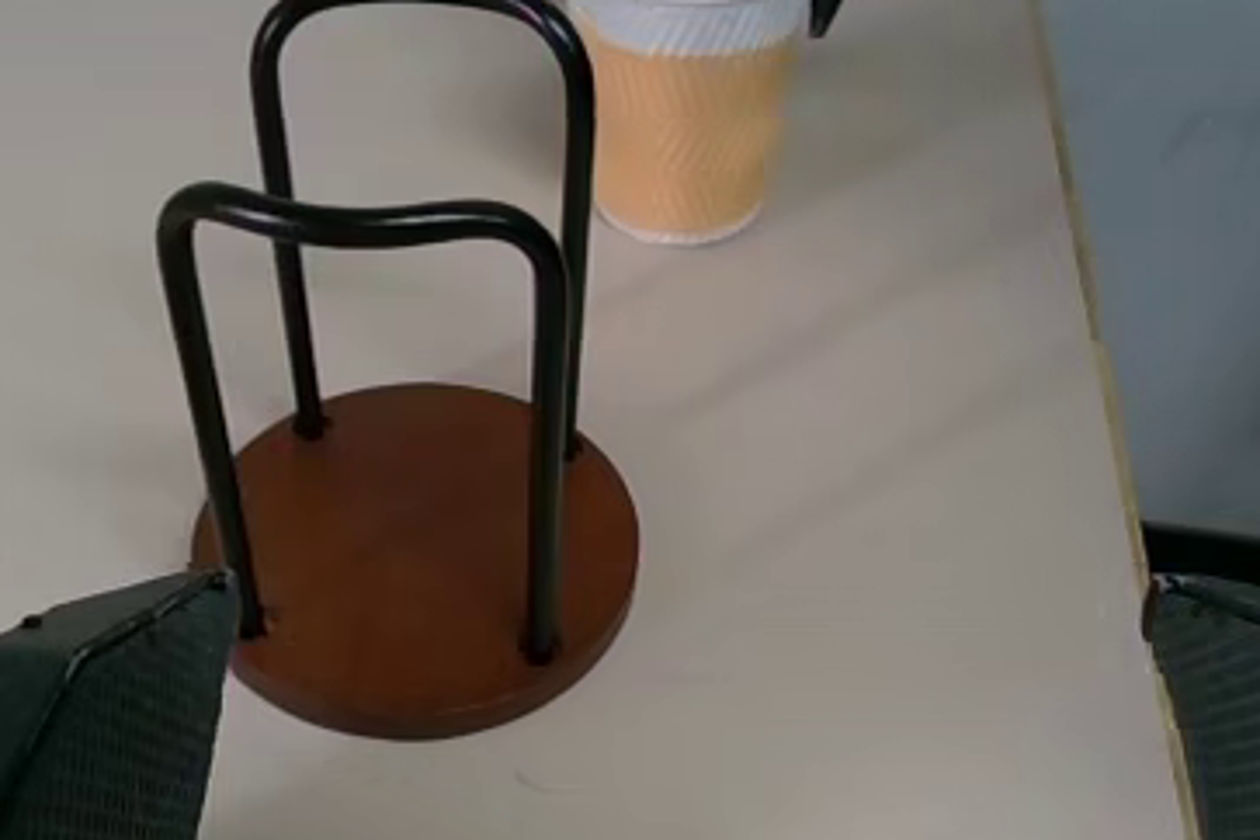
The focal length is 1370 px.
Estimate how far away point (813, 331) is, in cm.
38.4
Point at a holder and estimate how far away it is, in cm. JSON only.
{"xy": [397, 630], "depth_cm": 30.1}
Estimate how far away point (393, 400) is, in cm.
35.0
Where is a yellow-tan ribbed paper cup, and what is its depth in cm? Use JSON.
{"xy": [692, 39], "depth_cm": 35.5}
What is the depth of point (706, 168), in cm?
38.7
